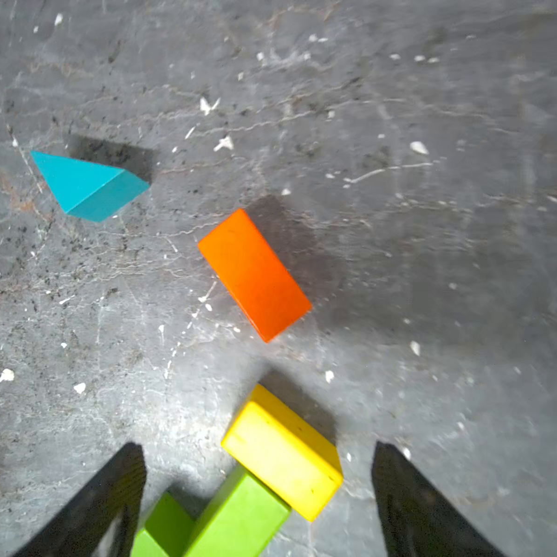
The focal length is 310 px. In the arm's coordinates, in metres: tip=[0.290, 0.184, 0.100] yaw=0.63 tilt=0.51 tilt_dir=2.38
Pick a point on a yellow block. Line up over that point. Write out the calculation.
Yellow block: pixel (271, 439)
Where the gripper would land: (282, 376)
Gap right in the picture ≈ -0.004 m
Gap up in the picture ≈ -0.022 m
Picture right, in the arm's axes = (cos(yaw), sin(yaw)) = (cos(0.63), sin(0.63)) = (0.808, 0.589)
Picture up, in the arm's axes = (-sin(yaw), cos(yaw)) = (-0.589, 0.808)
Move = gap right × picture right + gap up × picture up = -0.004 × (0.808, 0.589) + (-0.022) × (-0.589, 0.808) = (0.010, -0.020) m
Target = tip + move = (0.290, 0.184) + (0.010, -0.020) = (0.300, 0.164) m
Length of the move = √(0.010² + (-0.020)²) = 0.022 m
Lined up already (within 0.02 m)? 0.022 ≥ 0.02, so no
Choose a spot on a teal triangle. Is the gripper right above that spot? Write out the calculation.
Teal triangle: pixel (73, 177)
Where the gripper would land: (282, 376)
Gap right in the picture ≈ -0.109 m
Gap up in the picture ≈ 0.103 m
Picture right, in the arm's axes = (cos(yaw), sin(yaw)) = (cos(0.63), sin(0.63)) = (0.808, 0.589)
Picture up, in the arm's axes = (-sin(yaw), cos(yaw)) = (-0.589, 0.808)
Move = gap right × picture right + gap up × picture up = -0.109 × (0.808, 0.589) + 0.103 × (-0.589, 0.808) = (-0.149, 0.019) m
Target = tip + move = (0.290, 0.184) + (-0.149, 0.019) = (0.141, 0.203) m
Length of the move = √((-0.149)² + 0.019²) = 0.150 m
Lined up (within 0.02 m)? 0.150 ≥ 0.02, so no
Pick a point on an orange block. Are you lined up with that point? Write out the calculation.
Orange block: pixel (249, 269)
Where the gripper would land: (282, 376)
Gap right in the picture ≈ -0.015 m
Gap up in the picture ≈ 0.057 m
Picture right, in the arm's axes = (cos(yaw), sin(yaw)) = (cos(0.63), sin(0.63)) = (0.808, 0.589)
Picture up, in the arm's axes = (-sin(yaw), cos(yaw)) = (-0.589, 0.808)
Move = gap right × picture right + gap up × picture up = -0.015 × (0.808, 0.589) + 0.057 × (-0.589, 0.808) = (-0.046, 0.037) m
Target = tip + move = (0.290, 0.184) + (-0.046, 0.037) = (0.244, 0.221) m
Length of the move = √((-0.046)² + 0.037²) = 0.059 m
Lined up (within 0.02 m)? 0.059 ≥ 0.02, so no
